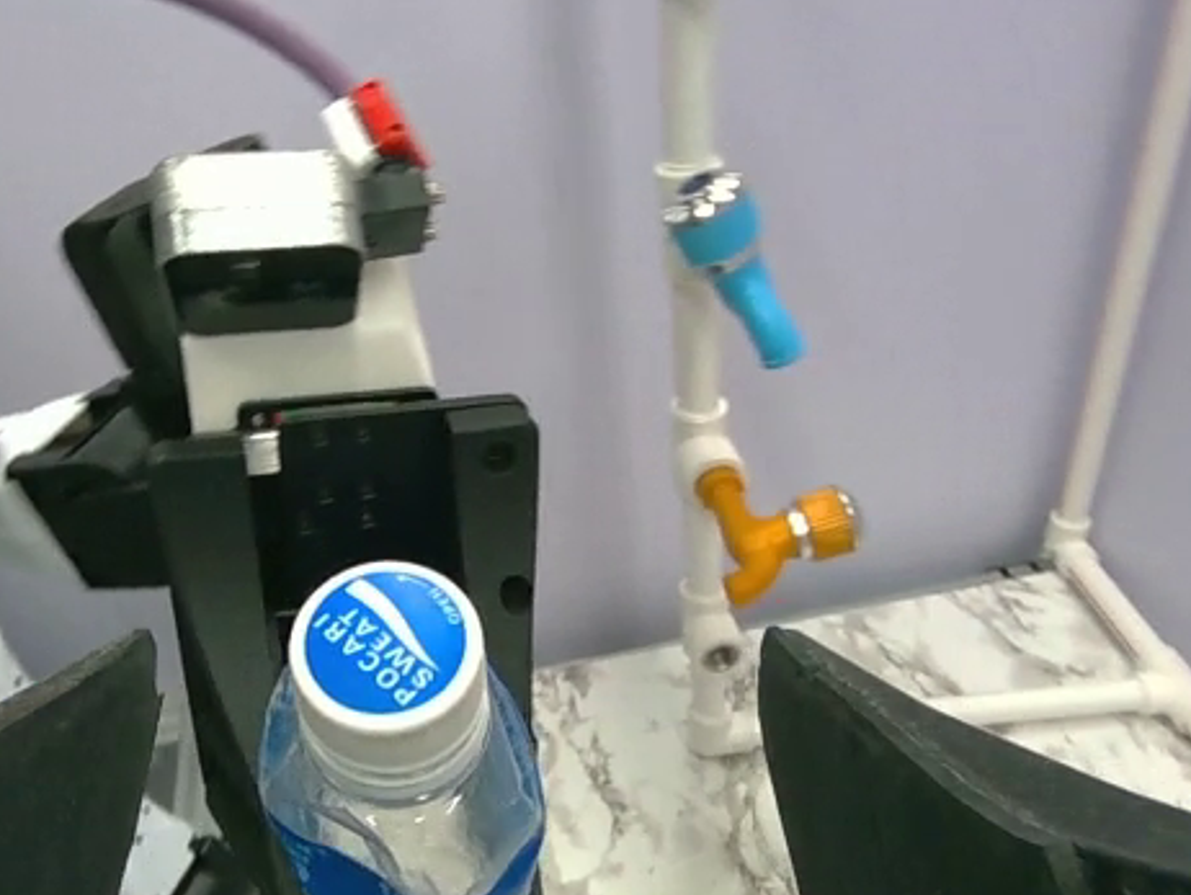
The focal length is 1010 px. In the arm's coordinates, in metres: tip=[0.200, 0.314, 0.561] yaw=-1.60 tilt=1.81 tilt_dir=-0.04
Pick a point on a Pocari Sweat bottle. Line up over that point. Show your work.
Pocari Sweat bottle: at (398, 775)
Going straight down, the gripper lands at: (459, 679)
Offset right in the image ≈ -0.011 m
Offset up in the image ≈ -0.006 m
Image right, in the arm's axes = (cos(yaw), sin(yaw)) = (cos(-1.60), sin(-1.60)) = (-0.029, -1.000)
Image up, in the arm's axes = (-sin(yaw), cos(yaw)) = (1.000, -0.029)
Move = offset right * image right + offset up * image up = -0.011 * (-0.029, -1.000) + (-0.006) * (1.000, -0.029) = (-0.006, 0.011) m
Target = tip + move = (0.200, 0.314) + (-0.006, 0.011) = (0.194, 0.325) m
Distance to move = sqrt((-0.006)^2 + 0.011^2) = 0.013 m
Lined up already (within 0.02 m)? 0.013 < 0.02, so yes
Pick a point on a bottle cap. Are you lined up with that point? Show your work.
Bottle cap: at (387, 656)
Going straight down, the gripper lands at: (459, 679)
Offset right in the image ≈ -0.009 m
Offset up in the image ≈ 0.000 m
Image right, in the arm's axes = (cos(yaw), sin(yaw)) = (cos(-1.60), sin(-1.60)) = (-0.029, -1.000)
Image up, in the arm's axes = (-sin(yaw), cos(yaw)) = (1.000, -0.029)
Move = offset right * image right + offset up * image up = -0.009 * (-0.029, -1.000) + 0.000 * (1.000, -0.029) = (0.000, 0.009) m
Target = tip + move = (0.200, 0.314) + (0.000, 0.009) = (0.200, 0.323) m
Distance to move = sqrt(0.000^2 + 0.009^2) = 0.009 m
Lined up (within 0.02 m)? 0.009 < 0.02, so yes
